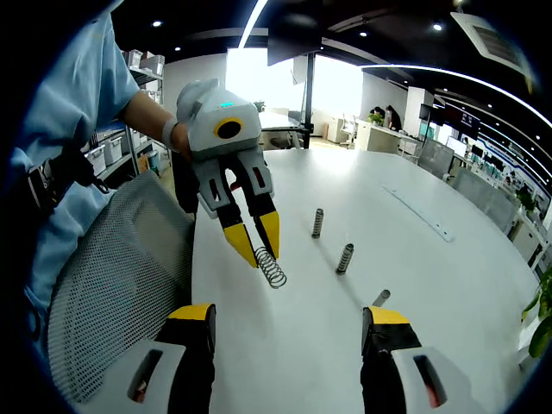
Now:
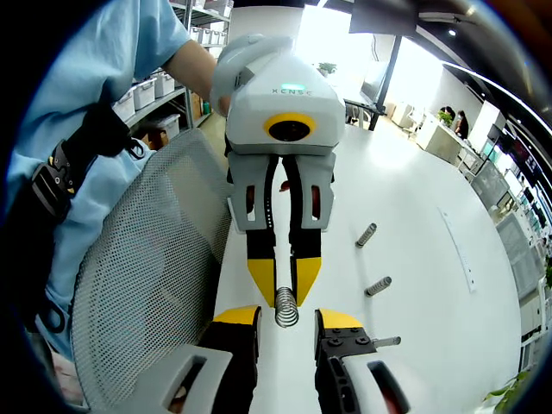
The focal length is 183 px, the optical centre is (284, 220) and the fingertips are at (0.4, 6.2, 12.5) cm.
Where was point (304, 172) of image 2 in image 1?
[245, 161]
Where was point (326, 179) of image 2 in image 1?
[261, 162]
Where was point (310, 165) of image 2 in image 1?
[247, 155]
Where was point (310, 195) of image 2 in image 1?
[254, 174]
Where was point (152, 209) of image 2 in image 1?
[120, 239]
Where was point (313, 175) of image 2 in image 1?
[251, 161]
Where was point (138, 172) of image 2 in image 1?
[106, 203]
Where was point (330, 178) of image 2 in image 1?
[263, 161]
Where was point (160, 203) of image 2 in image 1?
[127, 235]
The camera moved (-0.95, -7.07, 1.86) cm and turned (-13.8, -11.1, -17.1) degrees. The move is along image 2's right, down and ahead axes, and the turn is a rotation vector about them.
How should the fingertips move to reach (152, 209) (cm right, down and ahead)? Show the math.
Match in image 1: (120, 239)
Lens distortion: too large to triangulate
Depth by eye ≈ 20.1 cm
Right of the camera ≈ -17.9 cm
Down from the camera ≈ -1.6 cm
Offset = (right, down, depth) - fingertips = (-17.9, -1.6, 20.1) - (0.4, 6.2, 12.5) = (-18.3, -7.8, 7.6) cm
Between the fingers? no
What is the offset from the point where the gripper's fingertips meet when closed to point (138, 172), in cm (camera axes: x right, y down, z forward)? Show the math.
Match in image 1: (106, 203)
Lens distortion: too large to triangulate
Depth by eye ≈ 16.9 cm
Right of the camera ≈ -18.2 cm
Down from the camera ≈ -6.1 cm
Offset = (right, down, depth) - fingertips = (-18.2, -6.1, 16.9) - (0.4, 6.2, 12.5) = (-18.6, -12.3, 4.4) cm
Between the fingers? no
